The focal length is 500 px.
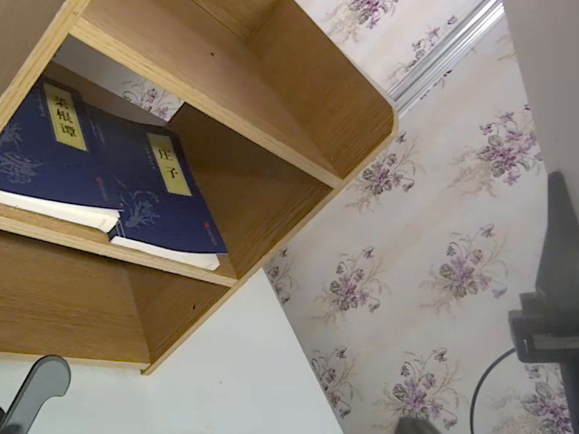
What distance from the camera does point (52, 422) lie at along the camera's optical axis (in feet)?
1.537

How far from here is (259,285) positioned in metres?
0.974

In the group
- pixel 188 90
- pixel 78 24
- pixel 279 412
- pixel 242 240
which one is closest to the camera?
pixel 78 24

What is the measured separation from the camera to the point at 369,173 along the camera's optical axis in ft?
3.502

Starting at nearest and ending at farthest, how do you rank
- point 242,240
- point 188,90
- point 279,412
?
point 188,90 → point 242,240 → point 279,412

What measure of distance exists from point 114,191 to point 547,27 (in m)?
0.331

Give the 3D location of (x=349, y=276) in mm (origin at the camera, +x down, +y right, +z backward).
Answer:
(105, 110, -1041)

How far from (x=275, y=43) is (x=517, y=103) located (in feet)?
1.784

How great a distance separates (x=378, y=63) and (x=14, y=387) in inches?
31.07

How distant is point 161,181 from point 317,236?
619 mm

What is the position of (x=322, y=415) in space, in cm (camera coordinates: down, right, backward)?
(29.5, 4.5, -85.5)

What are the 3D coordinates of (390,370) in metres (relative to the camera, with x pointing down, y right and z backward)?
(0.250, 0.171, -0.956)

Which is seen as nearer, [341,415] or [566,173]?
[566,173]

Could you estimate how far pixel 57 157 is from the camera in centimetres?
40.3

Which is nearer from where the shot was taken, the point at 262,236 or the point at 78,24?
the point at 78,24

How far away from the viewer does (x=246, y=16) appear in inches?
23.58

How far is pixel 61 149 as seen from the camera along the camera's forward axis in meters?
0.414

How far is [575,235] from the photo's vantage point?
0.319 metres

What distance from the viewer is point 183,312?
22.74 inches

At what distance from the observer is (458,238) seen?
3.097 feet

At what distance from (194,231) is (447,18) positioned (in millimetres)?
708

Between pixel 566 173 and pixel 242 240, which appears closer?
pixel 566 173

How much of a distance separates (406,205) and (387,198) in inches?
1.66
